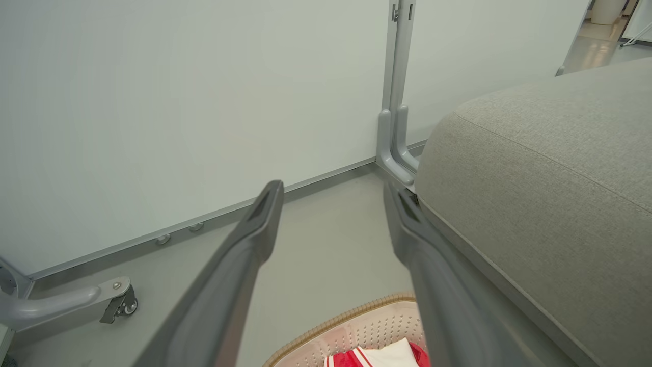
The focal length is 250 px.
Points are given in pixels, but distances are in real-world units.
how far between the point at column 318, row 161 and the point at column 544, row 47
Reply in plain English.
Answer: The point at column 544, row 47 lies at a distance from the point at column 318, row 161 of about 101.1 centimetres.
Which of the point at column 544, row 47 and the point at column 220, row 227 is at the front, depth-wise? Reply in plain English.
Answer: When the point at column 544, row 47 and the point at column 220, row 227 are compared by distance to the camera, the closer is the point at column 220, row 227.
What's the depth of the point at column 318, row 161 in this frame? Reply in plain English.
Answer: The estimated depth of the point at column 318, row 161 from the camera is 72.2 centimetres.
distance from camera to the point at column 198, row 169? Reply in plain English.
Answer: The point at column 198, row 169 sits 57.0 centimetres from the camera.
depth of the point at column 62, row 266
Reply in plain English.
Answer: The point at column 62, row 266 is at a depth of 53.4 centimetres.
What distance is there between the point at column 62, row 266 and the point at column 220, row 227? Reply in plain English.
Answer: As the crow flies, the point at column 62, row 266 to the point at column 220, row 227 is 35.2 centimetres.
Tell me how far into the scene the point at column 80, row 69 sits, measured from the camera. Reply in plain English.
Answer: Seen from the camera, the point at column 80, row 69 lies at a depth of 38.6 centimetres.
